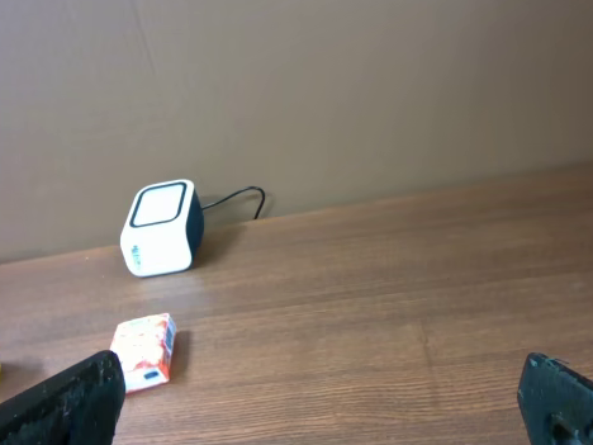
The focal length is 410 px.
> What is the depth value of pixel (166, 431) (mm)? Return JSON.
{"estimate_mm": 323}
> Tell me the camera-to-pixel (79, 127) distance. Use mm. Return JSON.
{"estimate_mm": 621}
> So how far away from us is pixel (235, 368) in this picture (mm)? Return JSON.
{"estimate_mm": 368}
